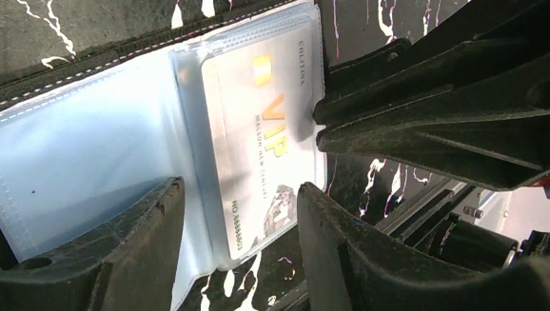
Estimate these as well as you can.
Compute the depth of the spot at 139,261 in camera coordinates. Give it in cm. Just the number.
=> 8.7
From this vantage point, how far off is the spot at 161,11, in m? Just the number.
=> 0.127
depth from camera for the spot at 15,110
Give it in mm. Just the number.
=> 95
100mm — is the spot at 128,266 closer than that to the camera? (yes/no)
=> yes
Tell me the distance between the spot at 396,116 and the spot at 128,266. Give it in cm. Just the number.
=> 10.7
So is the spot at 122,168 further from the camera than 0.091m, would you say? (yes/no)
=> yes
